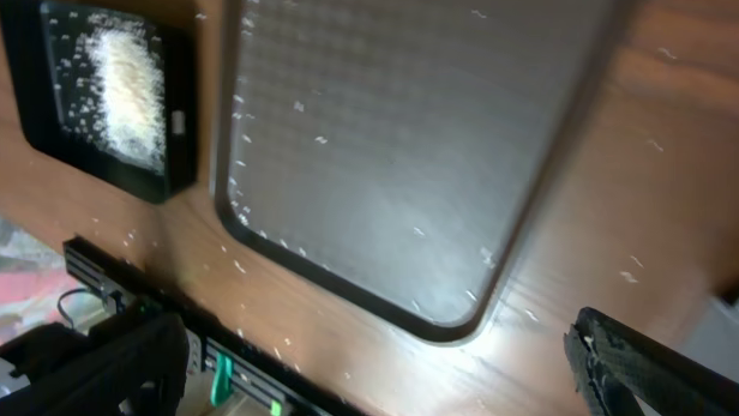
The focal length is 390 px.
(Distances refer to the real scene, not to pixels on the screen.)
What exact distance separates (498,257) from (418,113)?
0.127 metres

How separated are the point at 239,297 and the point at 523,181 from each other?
35.1 cm

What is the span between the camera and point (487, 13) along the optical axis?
0.830 ft

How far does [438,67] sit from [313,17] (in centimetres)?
11.2

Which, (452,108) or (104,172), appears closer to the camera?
(452,108)

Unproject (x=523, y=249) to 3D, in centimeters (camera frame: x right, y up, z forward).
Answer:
(11.7, -3.2, 29.3)

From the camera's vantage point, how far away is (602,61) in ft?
0.769

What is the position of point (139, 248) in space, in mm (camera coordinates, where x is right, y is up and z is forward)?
(-314, -56, 532)

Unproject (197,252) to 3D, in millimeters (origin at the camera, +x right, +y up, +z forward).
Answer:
(-210, -54, 476)

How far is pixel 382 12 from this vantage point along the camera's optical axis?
0.930ft

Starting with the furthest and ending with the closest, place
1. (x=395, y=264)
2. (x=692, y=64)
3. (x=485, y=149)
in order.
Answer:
(x=395, y=264) → (x=485, y=149) → (x=692, y=64)

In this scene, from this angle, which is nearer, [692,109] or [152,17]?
[692,109]

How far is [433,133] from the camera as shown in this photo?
11.59 inches

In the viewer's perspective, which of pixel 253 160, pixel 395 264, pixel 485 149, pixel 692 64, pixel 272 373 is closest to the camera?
pixel 692 64

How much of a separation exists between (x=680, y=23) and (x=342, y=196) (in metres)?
0.258

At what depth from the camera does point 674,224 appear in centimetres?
24.5

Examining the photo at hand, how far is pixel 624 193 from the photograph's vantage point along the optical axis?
0.827 feet

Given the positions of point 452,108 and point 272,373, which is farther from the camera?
point 272,373

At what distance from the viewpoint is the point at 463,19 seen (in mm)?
260

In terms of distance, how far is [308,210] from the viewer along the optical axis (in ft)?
1.224

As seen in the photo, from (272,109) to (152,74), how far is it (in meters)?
0.160

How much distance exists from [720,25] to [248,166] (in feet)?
1.197

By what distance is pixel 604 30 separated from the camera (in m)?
0.228
